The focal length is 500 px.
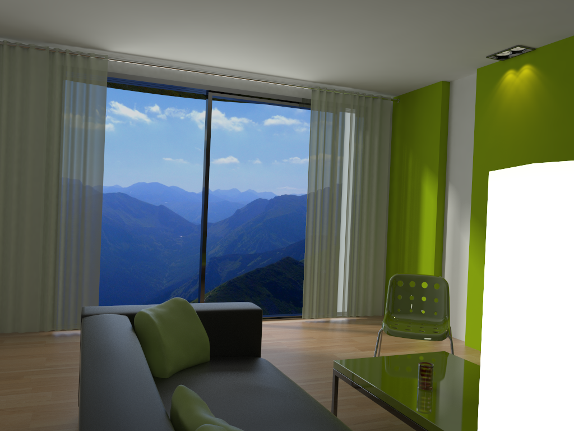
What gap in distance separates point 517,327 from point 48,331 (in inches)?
196

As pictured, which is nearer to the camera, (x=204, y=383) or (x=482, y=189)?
(x=204, y=383)

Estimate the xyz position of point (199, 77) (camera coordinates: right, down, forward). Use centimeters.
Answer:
(-90, -143, 513)

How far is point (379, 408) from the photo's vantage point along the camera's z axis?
122 inches

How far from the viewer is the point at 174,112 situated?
11144mm

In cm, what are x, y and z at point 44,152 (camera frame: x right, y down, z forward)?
(-218, -56, 447)

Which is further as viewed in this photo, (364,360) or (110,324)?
(364,360)

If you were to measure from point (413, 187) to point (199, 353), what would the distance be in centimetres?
365

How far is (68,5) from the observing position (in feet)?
11.9

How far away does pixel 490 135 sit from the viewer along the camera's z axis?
454 cm

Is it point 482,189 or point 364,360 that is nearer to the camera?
point 364,360

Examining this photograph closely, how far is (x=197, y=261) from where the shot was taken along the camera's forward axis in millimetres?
11376

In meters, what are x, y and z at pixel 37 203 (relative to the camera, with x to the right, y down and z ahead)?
(-2.25, -0.11, 4.47)

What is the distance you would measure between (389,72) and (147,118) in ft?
23.8

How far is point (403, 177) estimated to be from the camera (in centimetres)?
576

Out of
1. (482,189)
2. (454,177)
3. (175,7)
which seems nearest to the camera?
(175,7)

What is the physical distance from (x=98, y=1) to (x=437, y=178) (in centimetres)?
354

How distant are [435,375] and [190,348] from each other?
1.32 meters

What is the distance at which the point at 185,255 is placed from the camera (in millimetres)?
11292

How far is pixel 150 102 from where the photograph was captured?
35.9 ft

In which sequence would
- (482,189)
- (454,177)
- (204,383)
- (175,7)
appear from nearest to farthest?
(204,383), (175,7), (482,189), (454,177)

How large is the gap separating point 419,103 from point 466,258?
1805 mm

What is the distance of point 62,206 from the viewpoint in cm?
454
